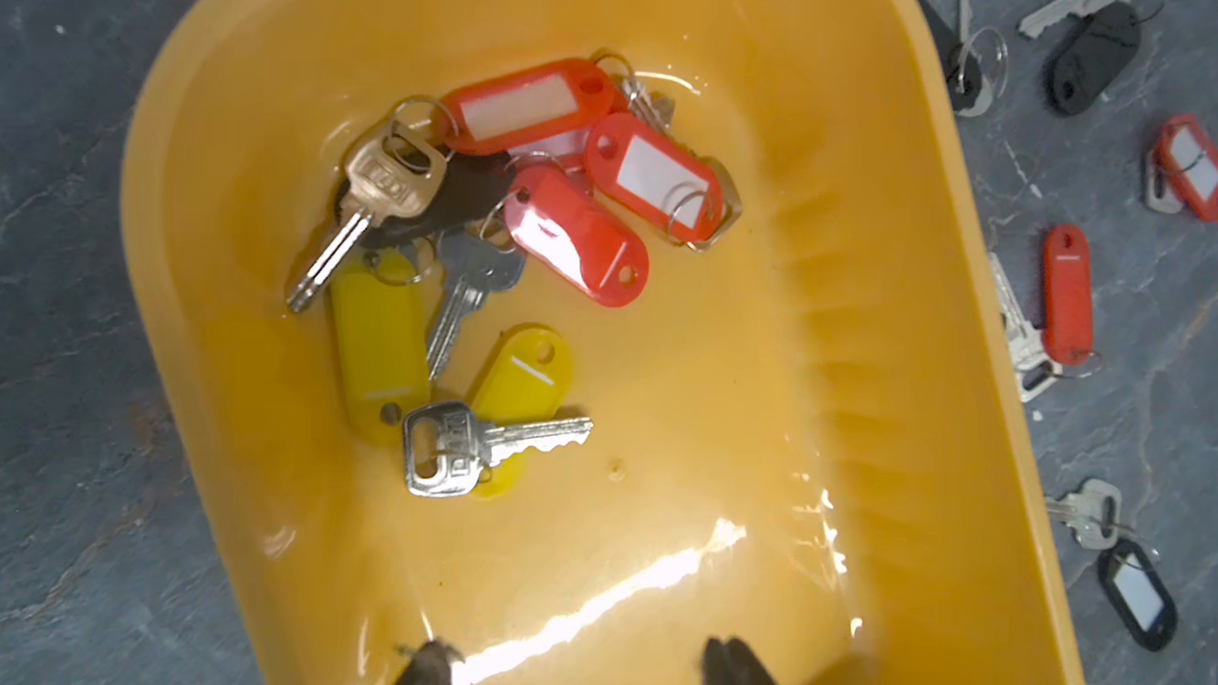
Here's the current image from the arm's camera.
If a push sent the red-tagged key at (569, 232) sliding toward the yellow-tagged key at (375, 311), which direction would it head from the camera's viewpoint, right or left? left
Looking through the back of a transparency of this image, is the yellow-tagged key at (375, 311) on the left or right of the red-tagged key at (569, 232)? right
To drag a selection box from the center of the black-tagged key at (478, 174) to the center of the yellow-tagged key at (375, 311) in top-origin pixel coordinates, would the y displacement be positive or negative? positive
